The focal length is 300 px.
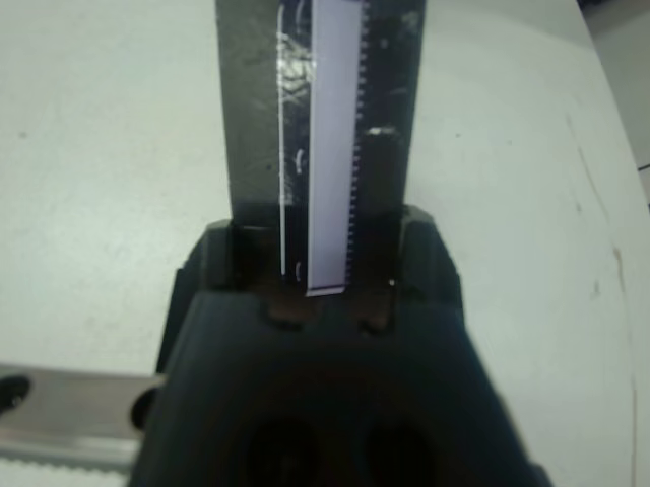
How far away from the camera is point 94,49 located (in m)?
0.149

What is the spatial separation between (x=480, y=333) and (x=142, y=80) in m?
0.203

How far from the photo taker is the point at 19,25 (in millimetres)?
146

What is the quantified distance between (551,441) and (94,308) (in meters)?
0.195

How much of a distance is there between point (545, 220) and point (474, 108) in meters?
0.078

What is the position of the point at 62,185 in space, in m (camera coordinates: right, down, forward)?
(-0.102, -0.025, 0.124)

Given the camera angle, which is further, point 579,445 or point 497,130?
point 497,130

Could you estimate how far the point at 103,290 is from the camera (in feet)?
0.372

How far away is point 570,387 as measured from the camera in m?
0.136

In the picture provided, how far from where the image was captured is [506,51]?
0.205 m

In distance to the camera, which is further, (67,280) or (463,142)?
(463,142)

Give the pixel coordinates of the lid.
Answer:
(331, 133)

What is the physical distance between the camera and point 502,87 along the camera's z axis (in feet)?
0.629

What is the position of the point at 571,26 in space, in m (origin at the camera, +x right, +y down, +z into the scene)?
(0.210, -0.174, 0.228)

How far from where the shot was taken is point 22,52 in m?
0.141

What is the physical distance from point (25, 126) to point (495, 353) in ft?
0.763

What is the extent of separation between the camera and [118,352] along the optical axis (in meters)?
0.108

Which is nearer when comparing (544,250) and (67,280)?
(67,280)
